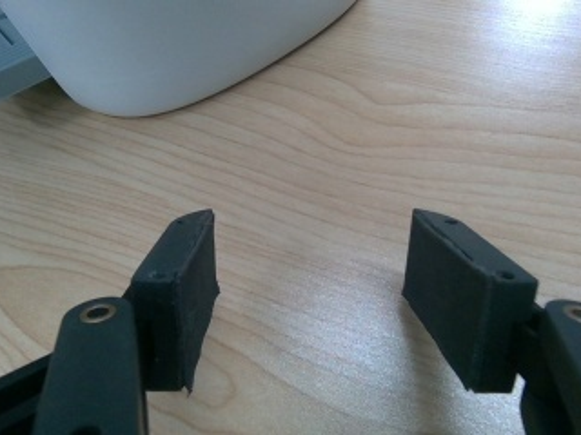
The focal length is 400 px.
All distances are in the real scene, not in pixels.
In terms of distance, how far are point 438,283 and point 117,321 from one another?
0.062 m

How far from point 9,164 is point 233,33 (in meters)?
0.109

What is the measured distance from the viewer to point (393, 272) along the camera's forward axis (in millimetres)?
118

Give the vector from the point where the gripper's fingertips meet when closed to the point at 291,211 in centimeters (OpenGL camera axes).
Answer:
(-0.5, 1.1, -2.1)

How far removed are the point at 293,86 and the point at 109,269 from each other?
104 mm

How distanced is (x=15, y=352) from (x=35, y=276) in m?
0.025

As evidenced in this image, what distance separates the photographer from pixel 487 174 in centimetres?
13.4

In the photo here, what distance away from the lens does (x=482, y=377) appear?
73 mm

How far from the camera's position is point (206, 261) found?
8.8cm

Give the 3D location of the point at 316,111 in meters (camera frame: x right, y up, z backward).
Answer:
(0.011, 0.043, -0.160)

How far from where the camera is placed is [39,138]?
169 millimetres

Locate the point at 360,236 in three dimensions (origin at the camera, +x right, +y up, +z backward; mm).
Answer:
(22, -6, -125)

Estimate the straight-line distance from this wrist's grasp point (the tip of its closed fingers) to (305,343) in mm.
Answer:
27

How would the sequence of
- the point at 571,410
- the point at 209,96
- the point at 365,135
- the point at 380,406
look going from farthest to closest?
the point at 209,96, the point at 365,135, the point at 380,406, the point at 571,410

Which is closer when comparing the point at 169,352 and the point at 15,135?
the point at 169,352

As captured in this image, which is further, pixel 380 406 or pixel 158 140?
pixel 158 140

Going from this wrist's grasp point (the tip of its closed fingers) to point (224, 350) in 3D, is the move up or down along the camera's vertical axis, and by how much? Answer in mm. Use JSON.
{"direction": "down", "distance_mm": 29}

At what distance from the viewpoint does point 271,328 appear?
0.112m

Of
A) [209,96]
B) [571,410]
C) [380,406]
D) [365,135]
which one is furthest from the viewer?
[209,96]

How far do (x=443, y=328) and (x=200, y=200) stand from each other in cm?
9.1

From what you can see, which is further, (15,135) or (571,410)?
(15,135)

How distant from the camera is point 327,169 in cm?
14.2

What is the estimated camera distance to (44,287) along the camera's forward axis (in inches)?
4.96

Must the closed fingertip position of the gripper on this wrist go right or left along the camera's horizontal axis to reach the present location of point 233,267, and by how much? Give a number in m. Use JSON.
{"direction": "left", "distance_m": 0.023}

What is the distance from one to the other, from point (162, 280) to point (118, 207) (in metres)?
0.086

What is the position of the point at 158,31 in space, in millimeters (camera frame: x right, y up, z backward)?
(-46, 65, -136)

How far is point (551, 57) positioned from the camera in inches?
6.44
